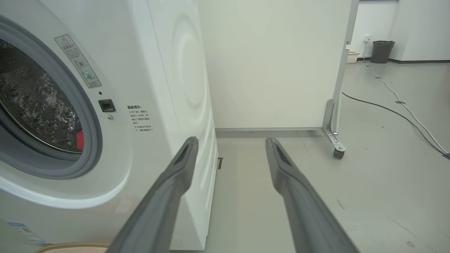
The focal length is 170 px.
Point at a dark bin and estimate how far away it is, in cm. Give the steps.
Position in the image: (383, 51)
Edge pixels: (372, 50), (390, 53)
Size in pixels = √((390 − 372)² + (53 − 50)²) = 18 px
Real size ≈ 23.6 cm
Distance = focal length × real size / size in pixels = 170 × 23.6 / 18 = 222.9 cm
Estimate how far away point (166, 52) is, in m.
0.29
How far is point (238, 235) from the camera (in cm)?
52.0
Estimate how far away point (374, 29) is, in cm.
239.7
